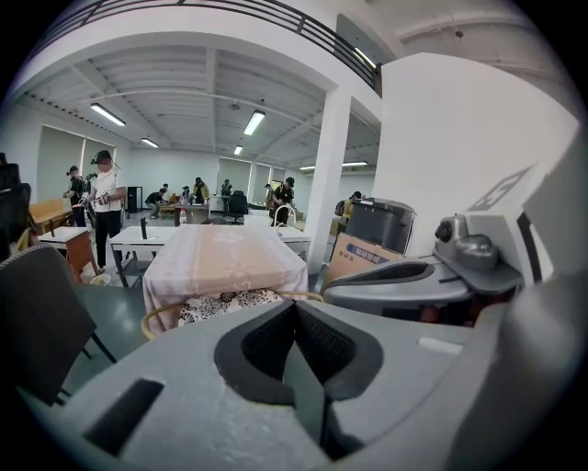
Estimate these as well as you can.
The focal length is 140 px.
Input: closest to cam between the draped table at (220, 258) and the point at (288, 130)?
Output: draped table at (220, 258)
Input: How far off is the chair at (226, 303) from whoever took this picture (millimetres)? A rough figure will do. Number only.
Output: 508
Input: The point at (392, 206) vs the point at (350, 132): is the first one nearer the camera?
Output: Yes
Input: Can you estimate how far the draped table at (220, 258) is from the chair at (226, 303) (millimetres)? A rough figure will do. Number only.
Output: 192
Input: Measure the straight-line distance from the point at (287, 260) to the point at (392, 206). Give it in millimetres. A rough figure will do. Number only.
Output: 987
Input: I need the actual distance from the point at (350, 132) to the point at (264, 145), not the on-screen one. Give it in millimetres. A rough figure will do. Number only.
Output: 2830
